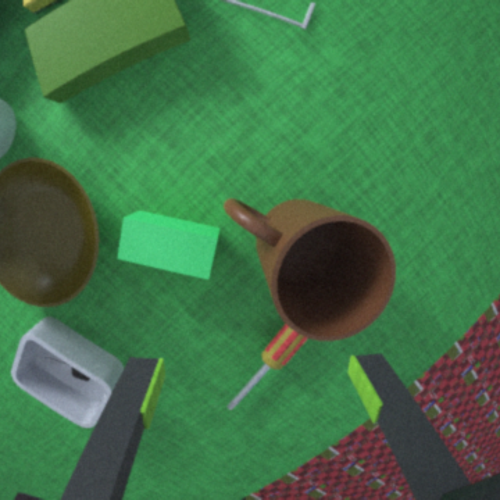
Check the distance from my fingertips to the block located at (168, 243).
1) 63 mm
2) 44 mm
3) 90 mm
4) 130 mm
4)
Please give the three-axis offset from the jaws to the bowl located at (38, 232).
1) left by 195 mm, up by 30 mm, forward by 152 mm
2) left by 195 mm, down by 30 mm, forward by 152 mm
3) right by 195 mm, up by 30 mm, forward by 152 mm
4) right by 195 mm, down by 30 mm, forward by 152 mm
1)
At what distance from the camera does the box located at (100, 40) appear?
1) 347 mm
2) 210 mm
2)
According to the camera on the gripper, do we move up or down to point at the tray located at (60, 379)?
1) down
2) up
1)
how much to nudge the hand left or right for the box located at (100, 40)
1) left by 116 mm
2) right by 116 mm
1)
